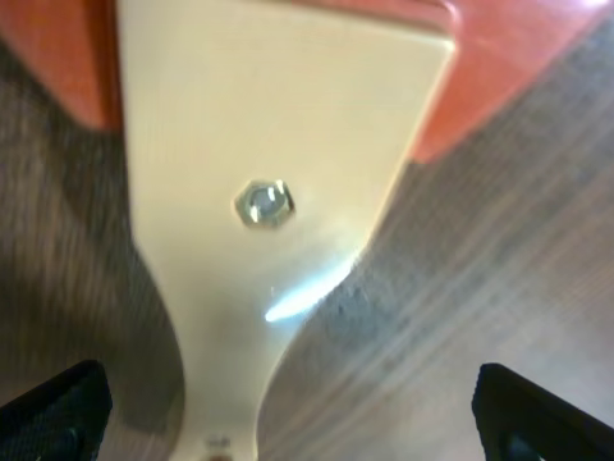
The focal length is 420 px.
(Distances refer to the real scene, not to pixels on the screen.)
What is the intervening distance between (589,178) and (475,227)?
0.023 m

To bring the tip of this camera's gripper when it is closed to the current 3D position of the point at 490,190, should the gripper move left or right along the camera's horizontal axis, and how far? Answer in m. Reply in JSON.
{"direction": "right", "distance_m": 0.040}

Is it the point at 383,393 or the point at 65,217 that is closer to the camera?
the point at 65,217

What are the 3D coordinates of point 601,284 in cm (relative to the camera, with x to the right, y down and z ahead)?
(7.7, 1.4, 11.2)

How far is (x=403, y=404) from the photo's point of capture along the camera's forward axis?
5.67 inches

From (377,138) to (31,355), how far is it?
3.72 inches

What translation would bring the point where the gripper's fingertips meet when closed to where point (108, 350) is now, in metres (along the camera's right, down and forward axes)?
(-0.043, -0.006, 0.003)

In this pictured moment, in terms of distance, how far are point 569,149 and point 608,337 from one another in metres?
0.086

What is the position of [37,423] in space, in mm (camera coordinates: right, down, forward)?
(-45, 33, 67)

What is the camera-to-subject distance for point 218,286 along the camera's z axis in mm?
67

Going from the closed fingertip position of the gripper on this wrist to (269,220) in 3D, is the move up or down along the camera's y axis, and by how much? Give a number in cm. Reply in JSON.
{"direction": "up", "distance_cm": 3.6}

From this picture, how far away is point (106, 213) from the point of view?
71mm

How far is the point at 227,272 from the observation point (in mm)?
65

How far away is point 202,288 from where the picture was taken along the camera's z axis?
6.7 centimetres

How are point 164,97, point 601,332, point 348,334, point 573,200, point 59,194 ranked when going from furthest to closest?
point 601,332 → point 348,334 → point 573,200 → point 59,194 → point 164,97

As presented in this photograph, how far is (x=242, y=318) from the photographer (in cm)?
7.3

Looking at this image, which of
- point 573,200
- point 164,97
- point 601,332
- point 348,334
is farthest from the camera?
point 601,332

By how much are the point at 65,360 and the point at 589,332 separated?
5.81 inches

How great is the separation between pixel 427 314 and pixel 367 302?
0.061 ft

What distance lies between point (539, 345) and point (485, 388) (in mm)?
49

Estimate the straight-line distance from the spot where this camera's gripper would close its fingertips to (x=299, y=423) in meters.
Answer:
0.057

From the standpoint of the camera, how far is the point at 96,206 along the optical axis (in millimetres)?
70

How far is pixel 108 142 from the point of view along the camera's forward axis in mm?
62

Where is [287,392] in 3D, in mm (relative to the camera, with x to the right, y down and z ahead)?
(-6, 49, 126)

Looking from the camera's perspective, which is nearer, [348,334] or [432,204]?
[432,204]

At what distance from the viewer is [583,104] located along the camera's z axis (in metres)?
0.072

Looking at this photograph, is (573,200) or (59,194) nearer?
(59,194)
